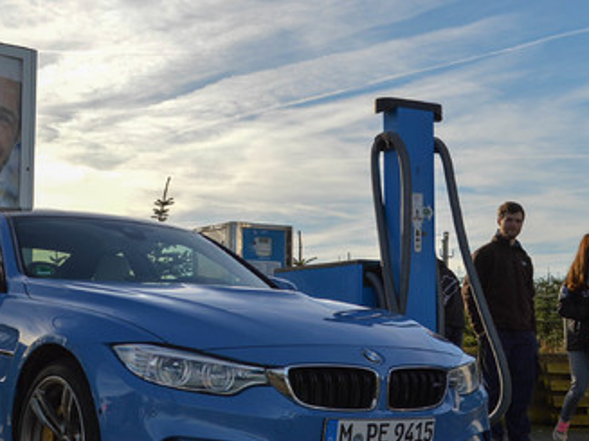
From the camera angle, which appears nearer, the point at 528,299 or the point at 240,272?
the point at 240,272

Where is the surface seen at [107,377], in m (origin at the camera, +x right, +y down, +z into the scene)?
(-0.75, 0.63, 4.39)

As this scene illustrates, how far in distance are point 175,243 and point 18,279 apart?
111 cm

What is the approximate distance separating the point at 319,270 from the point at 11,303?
3426mm

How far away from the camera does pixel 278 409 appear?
4307 millimetres

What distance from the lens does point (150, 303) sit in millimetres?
4836

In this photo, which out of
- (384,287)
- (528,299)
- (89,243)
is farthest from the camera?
(528,299)

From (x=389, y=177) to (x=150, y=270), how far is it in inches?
101

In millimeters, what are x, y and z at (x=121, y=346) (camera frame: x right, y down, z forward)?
(-701, 512, 4451)

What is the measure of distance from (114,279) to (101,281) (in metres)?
0.12

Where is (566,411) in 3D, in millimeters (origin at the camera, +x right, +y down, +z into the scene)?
(2421, 1709, 10102)

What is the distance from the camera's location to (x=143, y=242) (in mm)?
6095

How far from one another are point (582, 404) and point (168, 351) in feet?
27.9

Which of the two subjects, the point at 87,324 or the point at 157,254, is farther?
the point at 157,254

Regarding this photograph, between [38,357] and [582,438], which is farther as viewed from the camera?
[582,438]

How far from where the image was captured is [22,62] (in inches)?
474

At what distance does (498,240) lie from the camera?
932 centimetres

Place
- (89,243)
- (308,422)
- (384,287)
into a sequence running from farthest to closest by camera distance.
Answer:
(384,287), (89,243), (308,422)

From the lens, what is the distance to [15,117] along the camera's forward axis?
11978mm

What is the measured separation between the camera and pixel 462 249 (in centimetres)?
772

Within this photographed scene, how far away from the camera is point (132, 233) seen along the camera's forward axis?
6191mm

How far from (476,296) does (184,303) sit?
11.3 feet

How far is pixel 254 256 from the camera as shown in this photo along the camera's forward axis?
17.5 m
